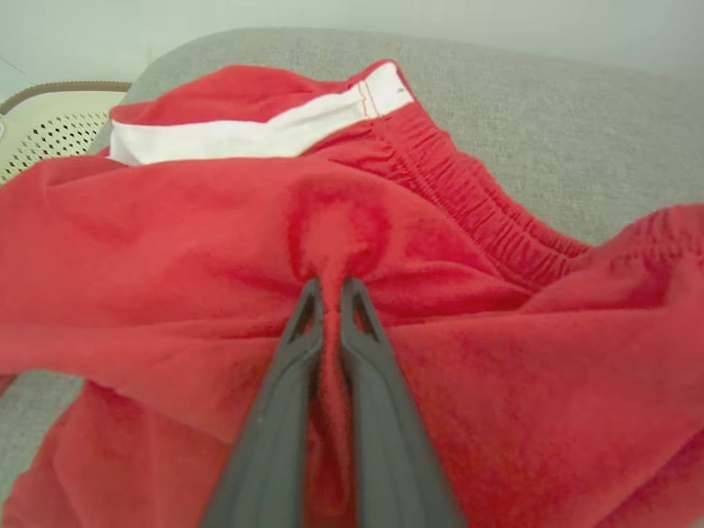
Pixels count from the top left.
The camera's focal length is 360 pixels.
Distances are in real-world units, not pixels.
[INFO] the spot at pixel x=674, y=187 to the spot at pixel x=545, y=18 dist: 21.0cm.
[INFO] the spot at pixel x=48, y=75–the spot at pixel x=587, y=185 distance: 53.8cm.
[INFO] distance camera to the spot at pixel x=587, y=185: 15.3cm.
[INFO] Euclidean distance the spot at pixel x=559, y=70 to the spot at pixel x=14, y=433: 29.7cm.
